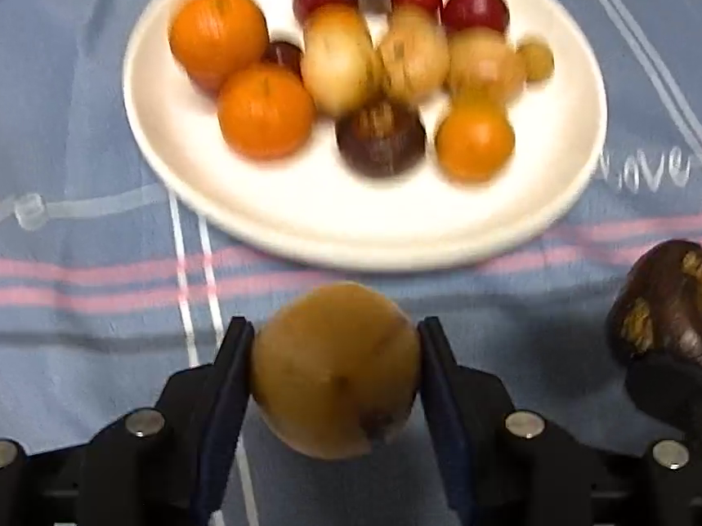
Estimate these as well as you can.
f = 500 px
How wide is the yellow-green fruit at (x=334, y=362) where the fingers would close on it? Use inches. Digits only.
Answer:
1.5
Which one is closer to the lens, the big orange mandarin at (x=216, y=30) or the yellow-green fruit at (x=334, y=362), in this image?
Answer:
yellow-green fruit
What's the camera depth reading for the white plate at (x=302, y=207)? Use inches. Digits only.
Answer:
8.9
